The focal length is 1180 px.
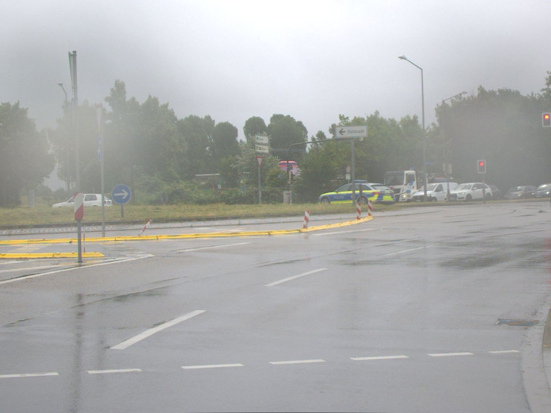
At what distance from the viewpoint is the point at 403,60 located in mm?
45230

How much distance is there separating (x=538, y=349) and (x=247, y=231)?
20.6 m

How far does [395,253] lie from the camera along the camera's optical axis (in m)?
45.5

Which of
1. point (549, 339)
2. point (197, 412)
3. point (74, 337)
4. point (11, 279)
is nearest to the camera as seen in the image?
point (197, 412)

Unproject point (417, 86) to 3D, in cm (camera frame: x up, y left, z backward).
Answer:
(455, -543, -4497)

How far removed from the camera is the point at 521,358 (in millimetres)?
10165

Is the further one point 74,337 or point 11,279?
point 74,337

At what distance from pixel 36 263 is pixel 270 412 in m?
13.7

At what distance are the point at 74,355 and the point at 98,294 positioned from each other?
1149mm

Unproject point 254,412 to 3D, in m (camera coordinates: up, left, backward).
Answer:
(-1.34, 0.14, -7.77)

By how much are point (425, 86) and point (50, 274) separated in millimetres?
28927

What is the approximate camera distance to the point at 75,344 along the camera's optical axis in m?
21.0

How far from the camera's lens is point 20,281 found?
17.3 meters

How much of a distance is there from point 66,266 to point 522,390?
12702mm

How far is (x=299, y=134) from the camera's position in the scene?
45937 mm

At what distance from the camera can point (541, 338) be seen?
11.2 metres

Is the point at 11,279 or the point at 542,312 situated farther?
the point at 11,279

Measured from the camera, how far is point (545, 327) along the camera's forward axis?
12.2 m

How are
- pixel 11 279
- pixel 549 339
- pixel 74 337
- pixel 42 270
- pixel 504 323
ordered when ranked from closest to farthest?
pixel 549 339
pixel 504 323
pixel 11 279
pixel 42 270
pixel 74 337

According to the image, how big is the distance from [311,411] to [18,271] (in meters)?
11.9

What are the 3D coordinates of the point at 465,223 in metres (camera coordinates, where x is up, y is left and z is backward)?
(-0.48, -5.28, -32.86)

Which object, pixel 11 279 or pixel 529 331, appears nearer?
pixel 529 331

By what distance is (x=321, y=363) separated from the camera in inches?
381
